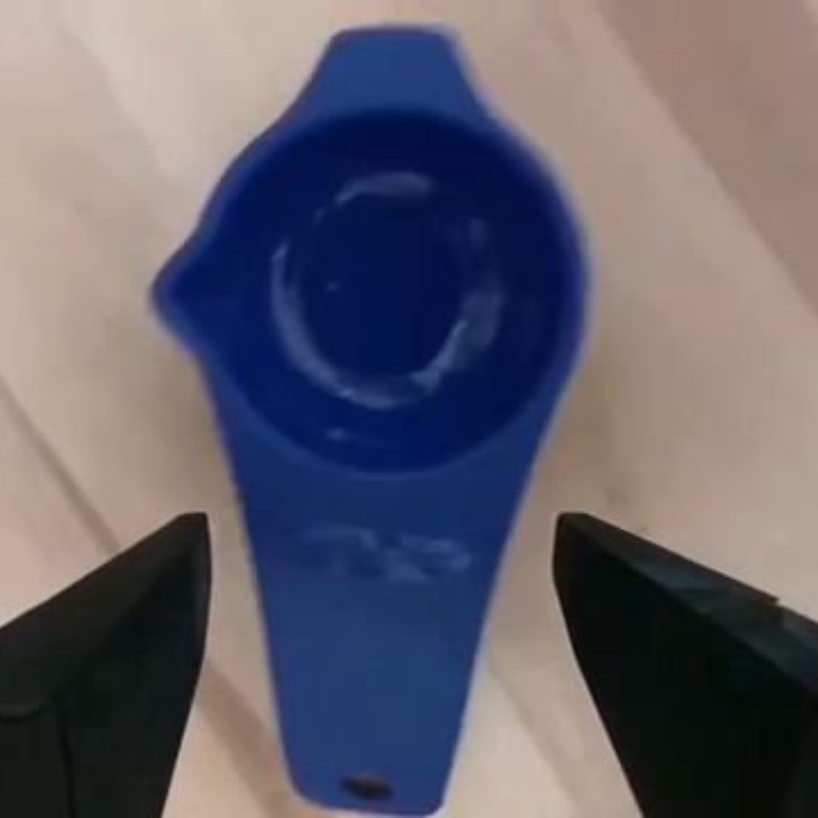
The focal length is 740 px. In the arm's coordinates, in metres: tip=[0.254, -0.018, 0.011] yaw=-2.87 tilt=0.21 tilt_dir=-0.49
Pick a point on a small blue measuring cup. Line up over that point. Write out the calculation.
Small blue measuring cup: pixel (371, 282)
Going straight down, the gripper lands at: (393, 540)
Gap right in the picture ≈ -0.004 m
Gap up in the picture ≈ 0.037 m
Picture right, in the arm's axes = (cos(yaw), sin(yaw)) = (cos(-2.87), sin(-2.87)) = (-0.963, -0.268)
Picture up, in the arm's axes = (-sin(yaw), cos(yaw)) = (0.268, -0.963)
Move = gap right · picture right + gap up · picture up = -0.004 · (-0.963, -0.268) + 0.037 · (0.268, -0.963) = (0.014, -0.035) m
Goal = tip + move = (0.254, -0.018) + (0.014, -0.035) = (0.268, -0.053) m
Distance to move = √(0.014² + (-0.035)²) = 0.038 m
Already lined up (within 0.02 m)? 0.038 ≥ 0.02, so no
